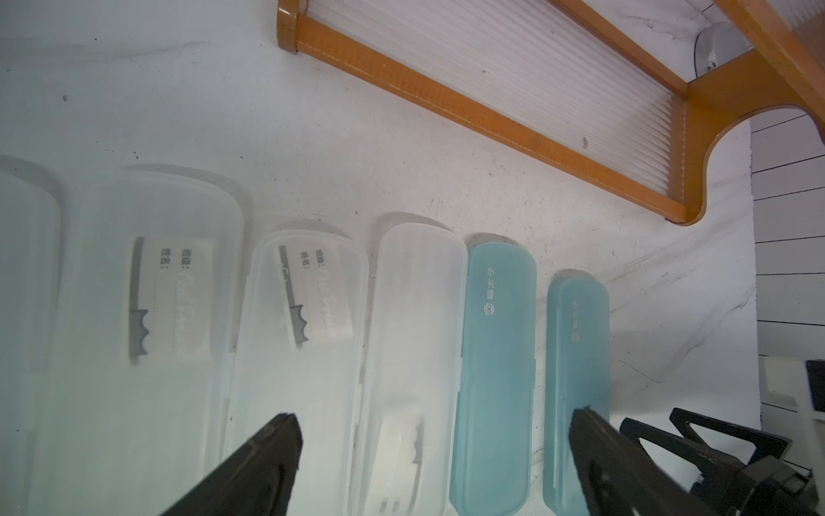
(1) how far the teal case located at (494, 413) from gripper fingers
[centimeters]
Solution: approx. 18.4 cm
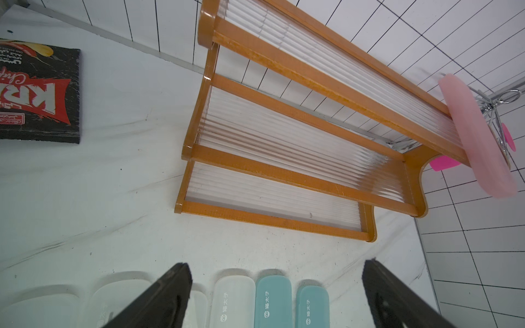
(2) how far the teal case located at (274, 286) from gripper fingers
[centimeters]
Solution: approx. 31.7 cm
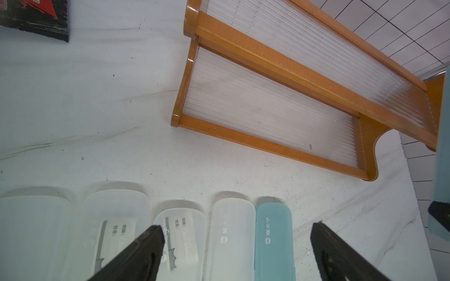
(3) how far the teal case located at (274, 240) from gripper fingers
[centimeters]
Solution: approx. 22.2 cm
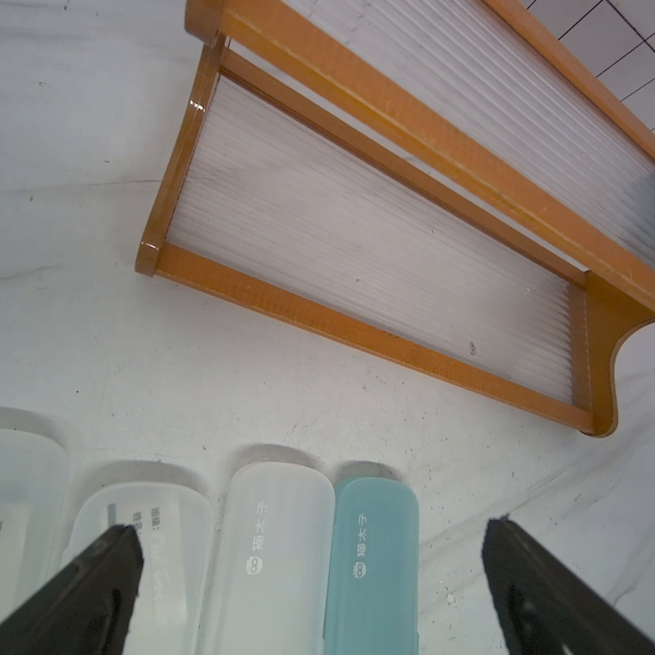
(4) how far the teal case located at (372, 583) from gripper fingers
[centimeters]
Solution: approx. 21.1 cm
